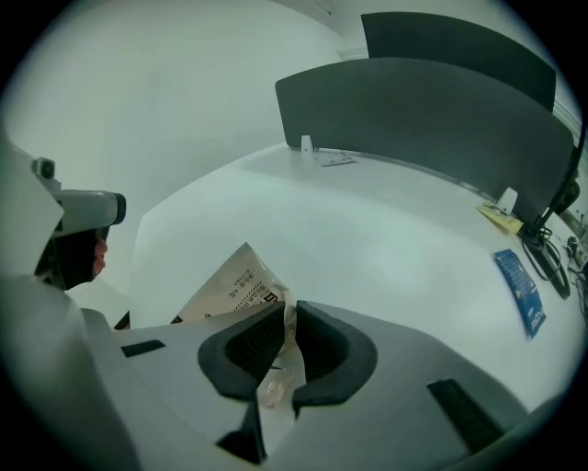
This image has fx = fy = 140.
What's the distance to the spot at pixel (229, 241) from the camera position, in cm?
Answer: 18.4 centimeters
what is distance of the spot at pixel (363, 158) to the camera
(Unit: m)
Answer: 0.330 meters
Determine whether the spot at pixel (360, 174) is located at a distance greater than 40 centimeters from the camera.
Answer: no
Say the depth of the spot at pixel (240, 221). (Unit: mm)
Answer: 214 millimeters
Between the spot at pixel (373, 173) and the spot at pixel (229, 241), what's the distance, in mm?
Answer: 310 millimeters
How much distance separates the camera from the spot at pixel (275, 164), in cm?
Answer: 39.7 centimeters
